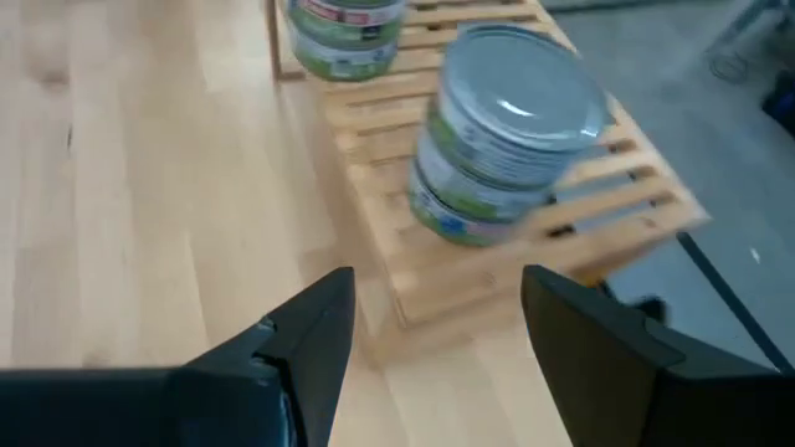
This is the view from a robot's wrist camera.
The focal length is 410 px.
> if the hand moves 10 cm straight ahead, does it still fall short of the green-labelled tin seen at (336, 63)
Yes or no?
yes
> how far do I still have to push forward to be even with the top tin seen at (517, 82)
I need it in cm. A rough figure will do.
about 12 cm
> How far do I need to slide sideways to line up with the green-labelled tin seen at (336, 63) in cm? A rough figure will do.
left: 5 cm
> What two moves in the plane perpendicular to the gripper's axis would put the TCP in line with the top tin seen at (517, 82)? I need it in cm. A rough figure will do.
right: 5 cm, up: 5 cm
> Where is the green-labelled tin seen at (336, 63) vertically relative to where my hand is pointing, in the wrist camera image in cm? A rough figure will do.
up: 6 cm
